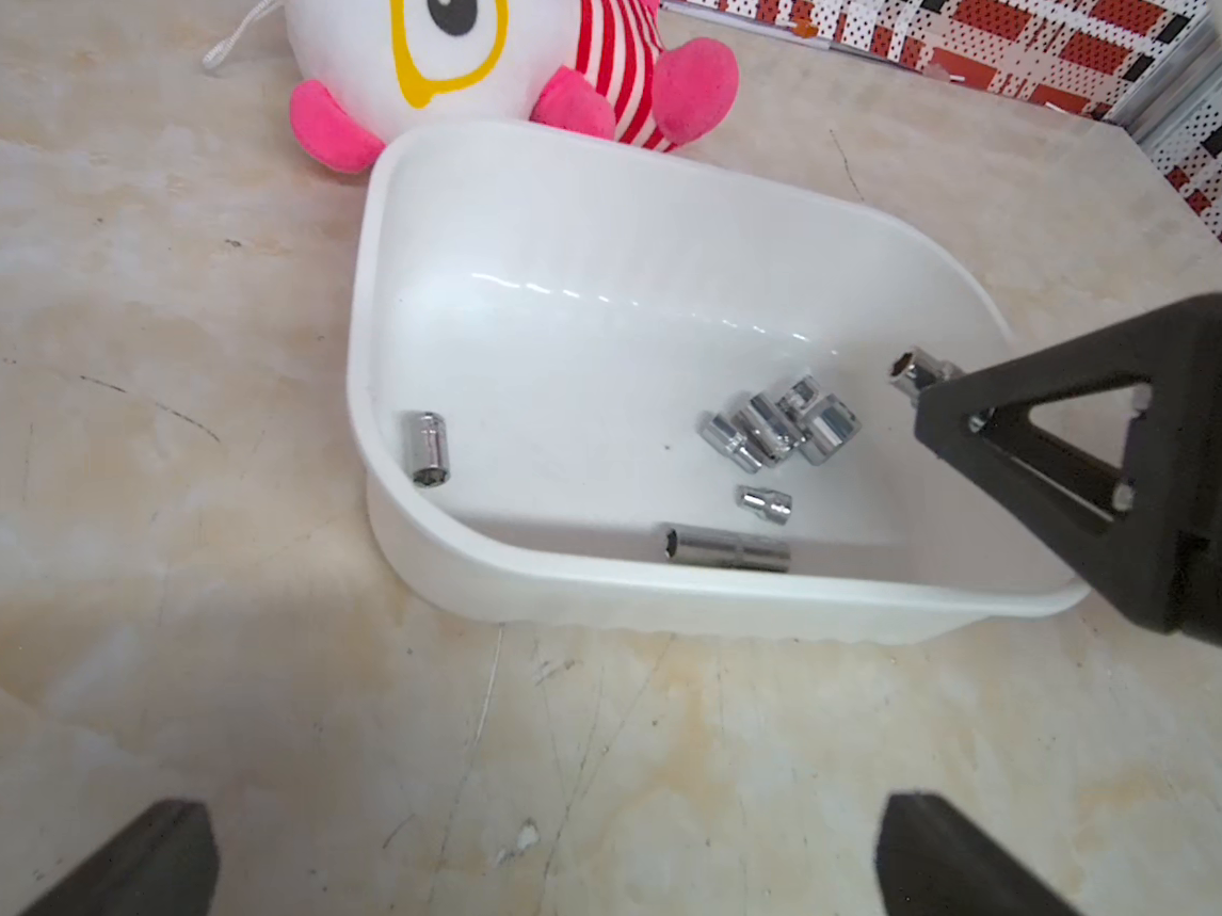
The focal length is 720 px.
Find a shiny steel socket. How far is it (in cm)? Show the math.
Location: (741, 548)
Edges: (664, 543), (789, 554)
Apparent span = sqrt((789 - 664)^2 + (554 - 543)^2) = 125 px
Actual span: about 4.6 cm
Distance = focal length * actual span / apparent span = 720 * 4.6 / 125 = 26.5 cm
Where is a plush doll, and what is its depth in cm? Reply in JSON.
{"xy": [443, 19], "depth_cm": 27.4}
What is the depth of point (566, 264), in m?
0.298
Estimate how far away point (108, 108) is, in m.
0.296
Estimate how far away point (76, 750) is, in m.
0.178
